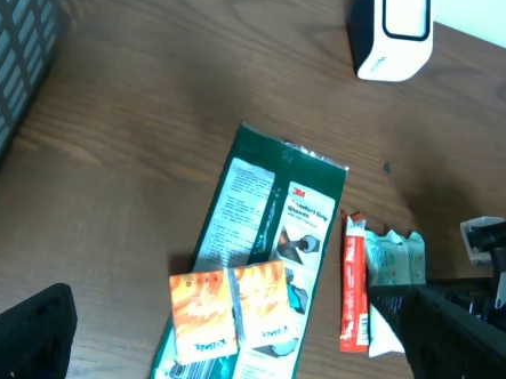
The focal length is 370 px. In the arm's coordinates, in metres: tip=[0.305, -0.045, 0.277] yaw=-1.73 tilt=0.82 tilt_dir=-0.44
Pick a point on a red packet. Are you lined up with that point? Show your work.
Red packet: at (354, 303)
Where the gripper would land, going straight down: (148, 298)
Offset right in the picture ≈ 0.217 m
Offset up in the picture ≈ -0.003 m
Picture right, in the arm's axes = (cos(yaw), sin(yaw)) = (cos(-1.73), sin(-1.73)) = (-0.159, -0.987)
Picture up, in the arm's axes = (-sin(yaw), cos(yaw)) = (0.987, -0.159)
Move = offset right × picture right + offset up × picture up = 0.217 × (-0.159, -0.987) + (-0.003) × (0.987, -0.159) = (-0.037, -0.214) m
New position = tip + move = (0.305, -0.045) + (-0.037, -0.214) = (0.268, -0.259) m
Distance to move = √((-0.037)² + (-0.214)²) = 0.217 m
Lined up (within 0.02 m)? 0.217 ≥ 0.02, so no
